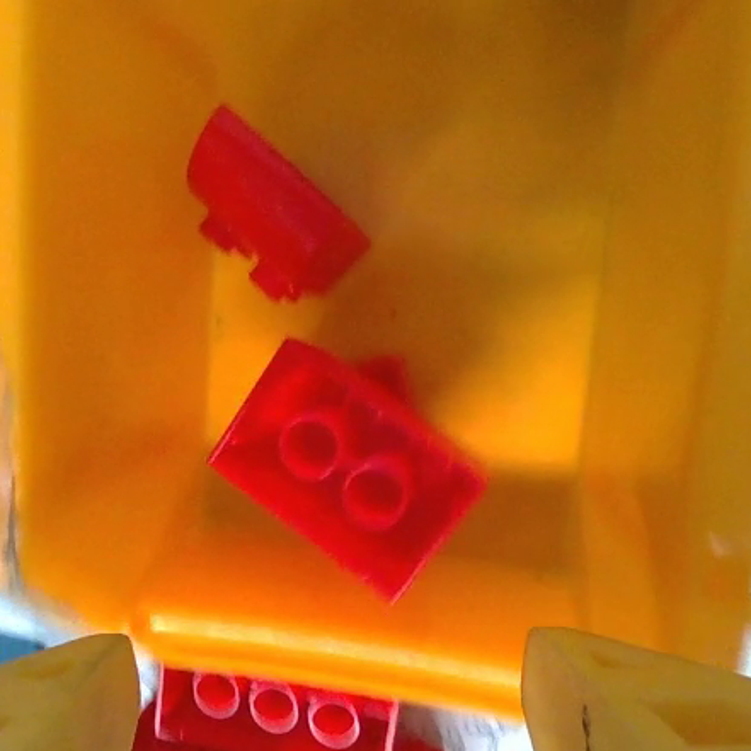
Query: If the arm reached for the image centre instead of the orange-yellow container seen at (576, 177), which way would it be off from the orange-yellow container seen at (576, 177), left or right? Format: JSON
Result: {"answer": "left"}
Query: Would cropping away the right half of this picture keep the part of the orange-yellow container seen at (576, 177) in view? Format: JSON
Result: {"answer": "no"}
